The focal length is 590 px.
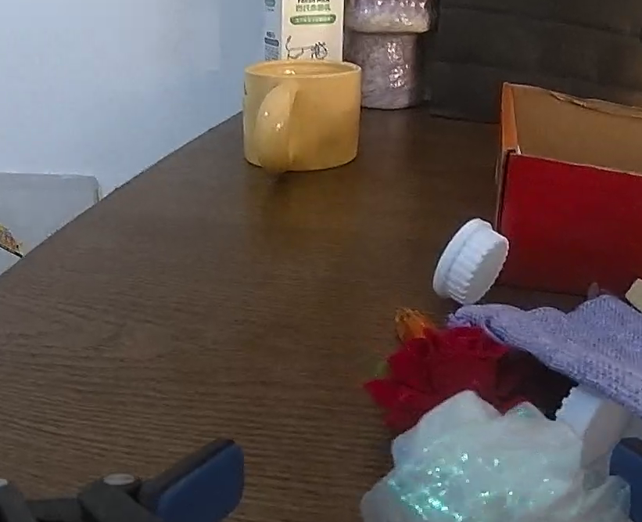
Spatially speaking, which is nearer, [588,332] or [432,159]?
[588,332]

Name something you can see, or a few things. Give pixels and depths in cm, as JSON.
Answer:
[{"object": "crumpled iridescent plastic wrap", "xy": [495, 498], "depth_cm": 11.6}, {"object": "yellow mug", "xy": [303, 115], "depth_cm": 43.3}, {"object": "red fabric flower", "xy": [432, 365], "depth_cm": 18.4}, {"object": "white lid", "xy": [471, 260], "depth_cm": 25.4}]

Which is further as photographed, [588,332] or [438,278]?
[438,278]

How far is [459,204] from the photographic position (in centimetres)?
39.8

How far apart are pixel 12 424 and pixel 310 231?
0.692 feet

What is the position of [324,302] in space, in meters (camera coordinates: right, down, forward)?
(0.002, 0.020, 0.284)

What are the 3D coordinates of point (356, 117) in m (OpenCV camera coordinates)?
(0.027, -0.118, 0.471)

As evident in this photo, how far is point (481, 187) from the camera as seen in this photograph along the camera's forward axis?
0.435m

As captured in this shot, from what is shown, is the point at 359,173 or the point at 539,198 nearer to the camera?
the point at 539,198

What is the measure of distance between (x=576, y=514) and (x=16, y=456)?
190mm

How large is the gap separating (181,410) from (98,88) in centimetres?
81.4

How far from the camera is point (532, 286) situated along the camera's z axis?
284mm

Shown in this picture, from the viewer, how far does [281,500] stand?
0.574ft

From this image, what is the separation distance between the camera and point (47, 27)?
86.3 cm

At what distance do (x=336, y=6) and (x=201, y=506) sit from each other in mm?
587

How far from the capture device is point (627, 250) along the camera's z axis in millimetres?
258

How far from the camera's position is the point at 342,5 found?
1.969ft

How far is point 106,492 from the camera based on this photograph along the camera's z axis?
88 mm
